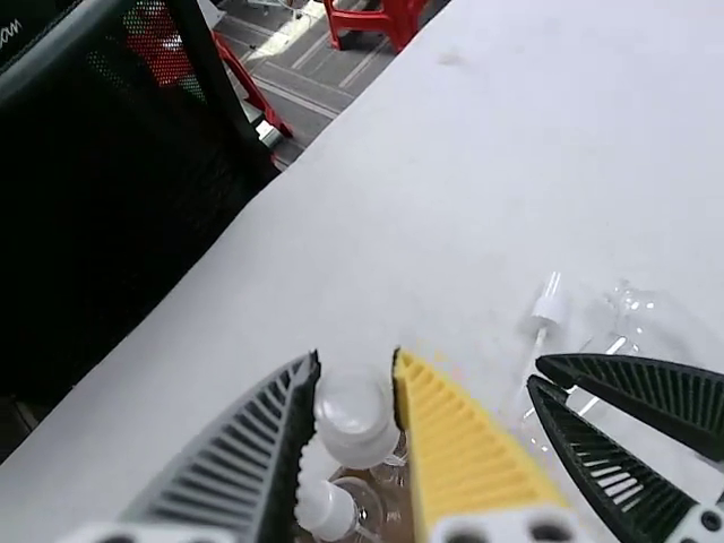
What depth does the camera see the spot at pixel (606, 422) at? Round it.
In this image, the depth of the spot at pixel (606, 422) is roughly 0.35m.
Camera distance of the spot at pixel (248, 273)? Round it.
The spot at pixel (248, 273) appears at a camera distance of 0.48m.
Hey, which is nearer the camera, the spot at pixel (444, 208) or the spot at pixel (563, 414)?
In the depth comparison of the spot at pixel (444, 208) and the spot at pixel (563, 414), the closer one is the spot at pixel (563, 414).
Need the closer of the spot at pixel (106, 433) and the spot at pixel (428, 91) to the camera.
Checking the spot at pixel (106, 433) against the spot at pixel (428, 91), the one with less depth is the spot at pixel (106, 433).
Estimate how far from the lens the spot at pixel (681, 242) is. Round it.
The depth of the spot at pixel (681, 242) is 0.41m.
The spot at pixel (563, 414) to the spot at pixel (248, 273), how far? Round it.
distance from the spot at pixel (563, 414) to the spot at pixel (248, 273) is roughly 0.35m
